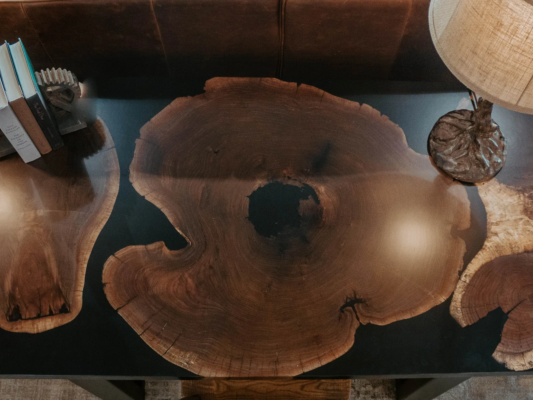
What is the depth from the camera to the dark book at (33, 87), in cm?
107.8
